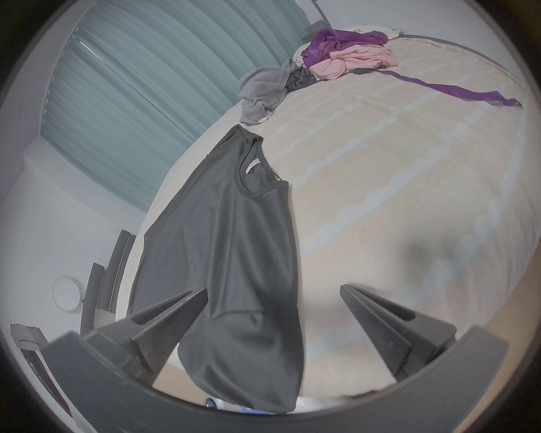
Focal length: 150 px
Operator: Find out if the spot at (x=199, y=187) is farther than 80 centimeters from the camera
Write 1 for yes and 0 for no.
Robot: 0
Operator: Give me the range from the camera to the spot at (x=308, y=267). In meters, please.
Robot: Maybe 0.117 meters.
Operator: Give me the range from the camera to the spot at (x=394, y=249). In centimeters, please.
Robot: 8.4 centimeters, roughly.
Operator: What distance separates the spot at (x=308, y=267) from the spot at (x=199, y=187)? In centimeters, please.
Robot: It comes to 34.0 centimeters.
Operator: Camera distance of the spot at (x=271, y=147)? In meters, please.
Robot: About 0.251 meters from the camera.
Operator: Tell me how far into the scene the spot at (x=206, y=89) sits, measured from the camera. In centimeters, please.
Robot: Roughly 105.0 centimeters.
